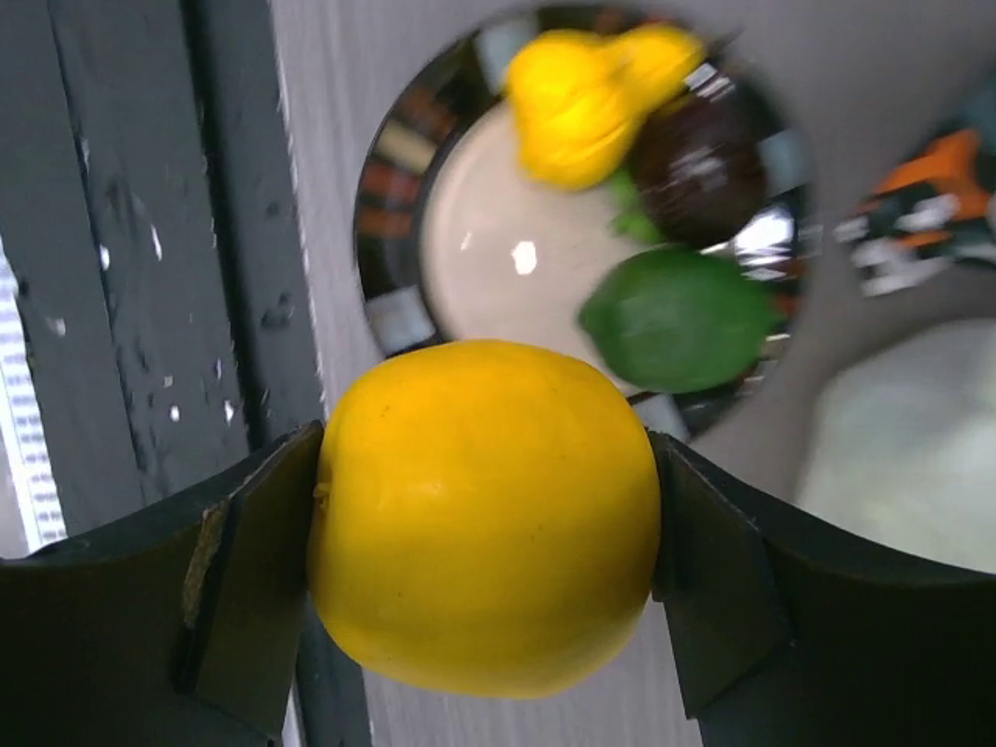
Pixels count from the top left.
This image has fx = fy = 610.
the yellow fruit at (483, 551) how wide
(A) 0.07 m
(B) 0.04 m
(A)
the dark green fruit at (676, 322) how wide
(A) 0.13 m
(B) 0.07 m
(B)
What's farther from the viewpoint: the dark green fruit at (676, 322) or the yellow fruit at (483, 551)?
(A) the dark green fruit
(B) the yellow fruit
(A)
